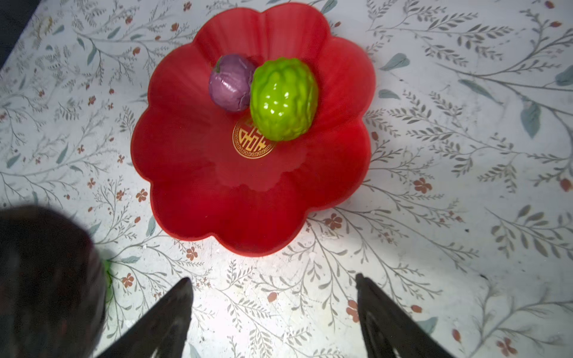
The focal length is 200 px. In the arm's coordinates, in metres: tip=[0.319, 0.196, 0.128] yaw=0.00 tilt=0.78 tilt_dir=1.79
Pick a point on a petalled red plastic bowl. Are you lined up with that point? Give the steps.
Petalled red plastic bowl: pixel (237, 187)
Going straight down, the gripper lands at: (299, 262)
Gap right in the image ≈ -0.069 m
Gap up in the image ≈ 0.076 m
Image right, in the arm's axes = (cos(yaw), sin(yaw)) = (cos(0.00), sin(0.00)) = (1.000, 0.000)
Image up, in the arm's axes = (-sin(yaw), cos(yaw)) = (0.000, 1.000)
Move = gap right × image right + gap up × image up = -0.069 × (1.000, 0.000) + 0.076 × (0.000, 1.000) = (-0.069, 0.076) m
New position = tip + move = (0.319, 0.196) + (-0.069, 0.076) = (0.250, 0.272) m
Length of the move = √((-0.069)² + 0.076²) = 0.103 m
Lined up (within 0.02 m)? 0.103 ≥ 0.02, so no
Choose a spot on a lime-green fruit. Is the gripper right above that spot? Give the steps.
Lime-green fruit: pixel (283, 86)
Going straight down, the gripper lands at: (299, 262)
Gap right in the image ≈ -0.001 m
Gap up in the image ≈ 0.138 m
Image right, in the arm's axes = (cos(yaw), sin(yaw)) = (cos(0.00), sin(0.00)) = (1.000, 0.000)
Image up, in the arm's axes = (-sin(yaw), cos(yaw)) = (0.000, 1.000)
Move = gap right × image right + gap up × image up = -0.001 × (1.000, 0.000) + 0.138 × (0.000, 1.000) = (-0.001, 0.138) m
New position = tip + move = (0.319, 0.196) + (-0.001, 0.138) = (0.318, 0.334) m
Length of the move = √((-0.001)² + 0.138²) = 0.138 m
Lined up (within 0.02 m)? 0.138 ≥ 0.02, so no
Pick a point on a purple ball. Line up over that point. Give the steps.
Purple ball: pixel (231, 75)
Going straight down, the gripper lands at: (299, 262)
Gap right in the image ≈ -0.058 m
Gap up in the image ≈ 0.175 m
Image right, in the arm's axes = (cos(yaw), sin(yaw)) = (cos(0.00), sin(0.00)) = (1.000, 0.000)
Image up, in the arm's axes = (-sin(yaw), cos(yaw)) = (0.000, 1.000)
Move = gap right × image right + gap up × image up = -0.058 × (1.000, 0.000) + 0.175 × (0.000, 1.000) = (-0.058, 0.175) m
New position = tip + move = (0.319, 0.196) + (-0.058, 0.175) = (0.261, 0.371) m
Length of the move = √((-0.058)² + 0.175²) = 0.184 m
Already lined up (within 0.02 m)? 0.184 ≥ 0.02, so no
